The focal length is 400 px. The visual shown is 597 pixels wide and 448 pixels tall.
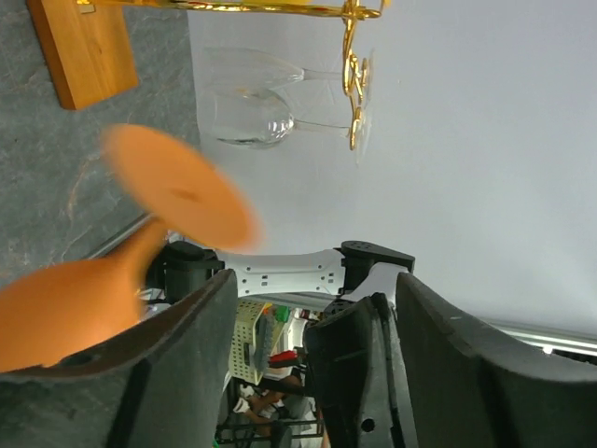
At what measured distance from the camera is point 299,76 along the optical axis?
73.0 centimetres

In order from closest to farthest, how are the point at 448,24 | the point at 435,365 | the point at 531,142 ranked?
the point at 435,365, the point at 448,24, the point at 531,142

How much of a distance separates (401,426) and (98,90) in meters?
0.482

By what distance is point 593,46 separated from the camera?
0.593 m

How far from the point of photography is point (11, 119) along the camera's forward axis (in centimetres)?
41.3

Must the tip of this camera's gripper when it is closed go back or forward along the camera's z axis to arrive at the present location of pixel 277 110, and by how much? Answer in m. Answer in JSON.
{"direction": "forward", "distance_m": 0.300}

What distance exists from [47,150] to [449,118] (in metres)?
0.601

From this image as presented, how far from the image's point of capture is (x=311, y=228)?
866 mm

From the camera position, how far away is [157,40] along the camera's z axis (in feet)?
2.034

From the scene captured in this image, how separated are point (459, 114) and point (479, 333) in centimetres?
68.6

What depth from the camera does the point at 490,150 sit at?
701 millimetres

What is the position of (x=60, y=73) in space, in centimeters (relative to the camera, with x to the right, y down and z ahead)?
(-25.4, -16.1, 44.2)

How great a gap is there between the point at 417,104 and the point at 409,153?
9.1 centimetres

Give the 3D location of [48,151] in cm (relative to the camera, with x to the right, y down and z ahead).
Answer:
(-27.6, -8.0, 45.9)

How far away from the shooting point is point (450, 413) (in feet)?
0.250

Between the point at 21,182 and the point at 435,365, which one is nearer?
the point at 435,365

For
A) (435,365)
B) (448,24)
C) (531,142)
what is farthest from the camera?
(531,142)

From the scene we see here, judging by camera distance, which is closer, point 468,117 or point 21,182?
point 21,182

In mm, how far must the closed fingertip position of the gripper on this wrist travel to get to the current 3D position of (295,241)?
742

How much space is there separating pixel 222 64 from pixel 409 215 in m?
0.458

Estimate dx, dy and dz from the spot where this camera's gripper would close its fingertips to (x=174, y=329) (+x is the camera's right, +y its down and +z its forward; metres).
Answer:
(-0.034, 0.004, -0.059)

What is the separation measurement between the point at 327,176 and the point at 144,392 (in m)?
0.755

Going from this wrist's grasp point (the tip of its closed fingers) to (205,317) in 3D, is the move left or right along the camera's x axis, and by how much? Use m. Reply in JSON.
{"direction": "left", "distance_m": 0.030}

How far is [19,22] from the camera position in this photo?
0.407m

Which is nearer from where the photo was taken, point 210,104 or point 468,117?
point 468,117

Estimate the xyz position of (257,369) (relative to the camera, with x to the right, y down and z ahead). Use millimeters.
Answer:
(-102, 371, 1035)

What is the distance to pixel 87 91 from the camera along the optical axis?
47.3 cm
